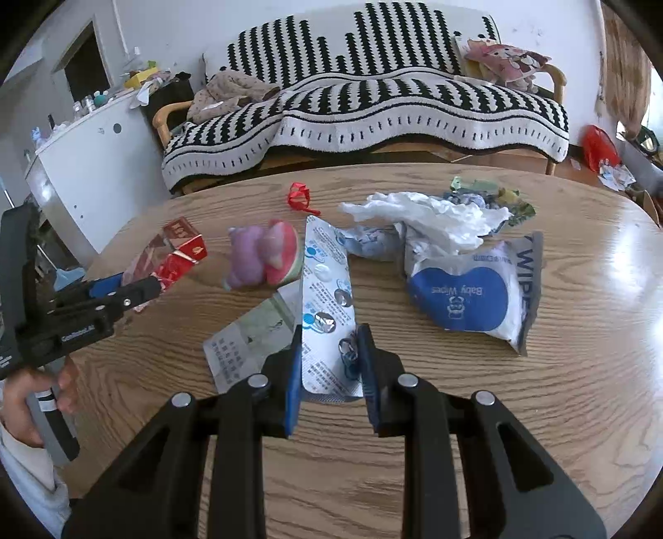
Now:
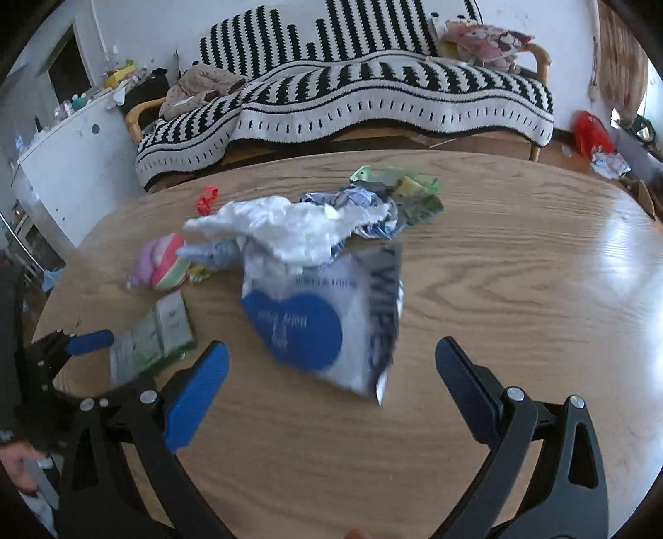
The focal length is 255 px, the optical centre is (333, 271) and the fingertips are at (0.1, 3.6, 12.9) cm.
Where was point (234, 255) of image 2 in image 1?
[385, 241]
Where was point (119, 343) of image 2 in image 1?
[219, 338]
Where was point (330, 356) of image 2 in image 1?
[500, 315]
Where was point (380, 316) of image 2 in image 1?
[523, 286]
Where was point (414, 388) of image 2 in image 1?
[537, 343]
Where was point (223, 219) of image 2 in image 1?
[398, 204]
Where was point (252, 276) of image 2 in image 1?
[424, 256]
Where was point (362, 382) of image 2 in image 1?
[516, 334]
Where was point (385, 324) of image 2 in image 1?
[527, 291]
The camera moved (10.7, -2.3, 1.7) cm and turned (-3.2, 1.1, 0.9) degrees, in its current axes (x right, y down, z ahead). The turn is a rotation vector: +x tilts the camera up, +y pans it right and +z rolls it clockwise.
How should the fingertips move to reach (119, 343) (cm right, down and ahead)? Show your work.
Match in image 1: (219, 338)
Lens distortion: too large to triangulate
Depth by eye ≈ 16.9 cm
Right of the camera ≈ -20.1 cm
Down from the camera ≈ 6.7 cm
From the fingertips = (right, down, depth) - fingertips = (-20.1, 6.7, 16.9) - (0.1, 3.6, 12.9) = (-20.2, 3.1, 4.0) cm
Would closing now pinch that exact spot? no
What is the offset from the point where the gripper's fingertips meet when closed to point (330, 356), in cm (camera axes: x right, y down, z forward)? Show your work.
Match in image 1: (500, 315)
Lens distortion: too large to triangulate
Depth by eye ≈ 12.5 cm
Right of the camera = (x - centre x) · depth / focal length = (330 - 333) · 12.5 / 255 = -0.1 cm
Down from the camera = (y - centre y) · depth / focal length = (356 - 271) · 12.5 / 255 = 4.2 cm
From the fingertips = (right, down, depth) - fingertips = (-0.1, 4.2, 12.5) - (0.1, 3.6, 12.9) = (-0.2, 0.6, -0.4) cm
Would closing now pinch that exact spot? yes
